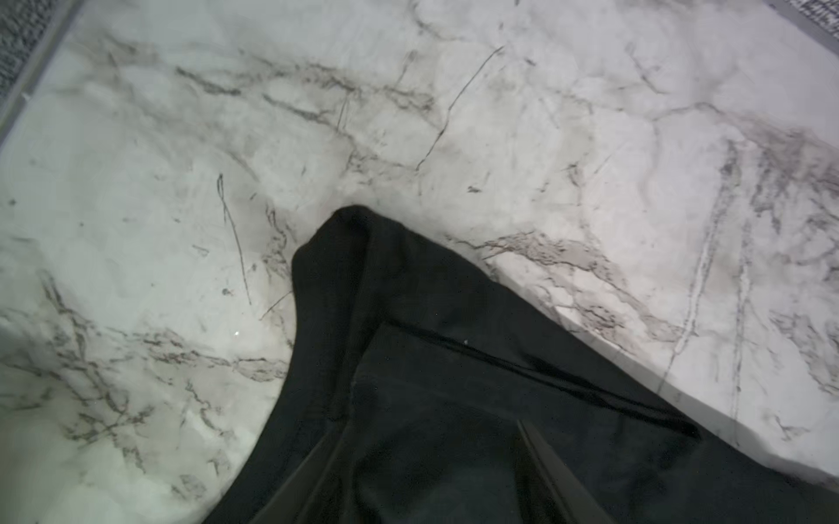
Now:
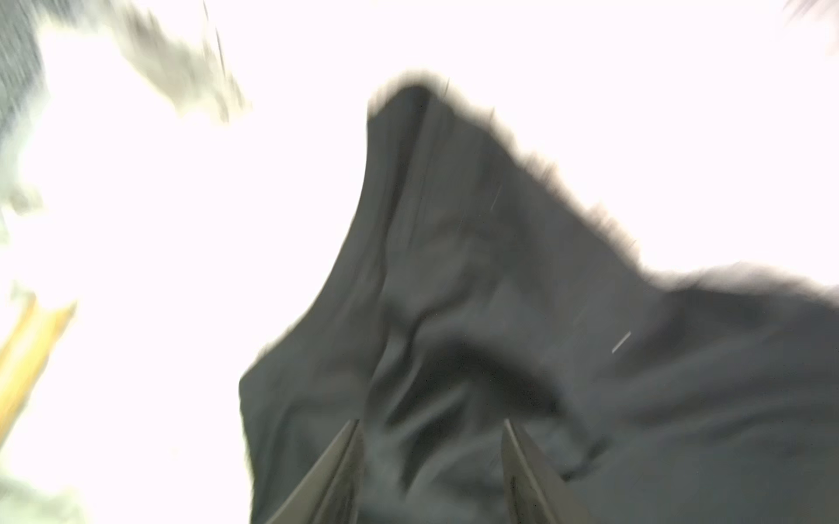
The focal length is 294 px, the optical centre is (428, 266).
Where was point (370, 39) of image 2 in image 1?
[274, 297]
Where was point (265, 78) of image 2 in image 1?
[141, 365]
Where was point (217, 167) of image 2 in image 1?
[80, 490]
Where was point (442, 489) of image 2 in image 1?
out of view
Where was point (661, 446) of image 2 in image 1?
out of view
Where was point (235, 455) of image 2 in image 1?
out of view
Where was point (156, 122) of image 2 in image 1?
out of view
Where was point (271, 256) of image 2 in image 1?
out of view
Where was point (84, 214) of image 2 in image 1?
out of view
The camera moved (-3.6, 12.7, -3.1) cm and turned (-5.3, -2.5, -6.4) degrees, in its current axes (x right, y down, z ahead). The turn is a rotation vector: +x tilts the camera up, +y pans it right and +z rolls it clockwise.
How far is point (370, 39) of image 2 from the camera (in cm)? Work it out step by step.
Same point in image 1: (274, 297)
Lens distortion: small, but non-square pixels can throw off triangulation
Depth by eye ≈ 18.5 cm
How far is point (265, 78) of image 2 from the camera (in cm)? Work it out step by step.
Same point in image 1: (141, 365)
Lens distortion: small, but non-square pixels can throw off triangulation
Depth by eye ≈ 18.4 cm
